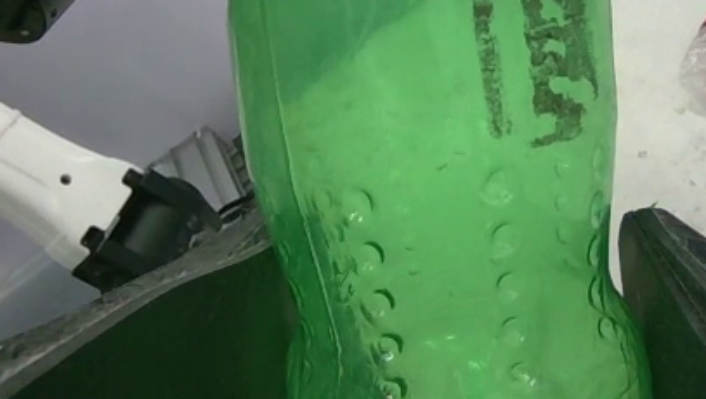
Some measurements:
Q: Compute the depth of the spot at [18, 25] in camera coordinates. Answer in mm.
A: 312 mm or so.
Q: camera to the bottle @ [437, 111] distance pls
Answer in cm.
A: About 9.9 cm.
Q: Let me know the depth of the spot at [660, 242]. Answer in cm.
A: About 11.8 cm from the camera.
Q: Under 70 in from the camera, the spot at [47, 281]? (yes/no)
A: yes
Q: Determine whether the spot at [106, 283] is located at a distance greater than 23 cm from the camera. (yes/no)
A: yes
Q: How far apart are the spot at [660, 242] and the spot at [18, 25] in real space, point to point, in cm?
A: Best guess: 27.4 cm.
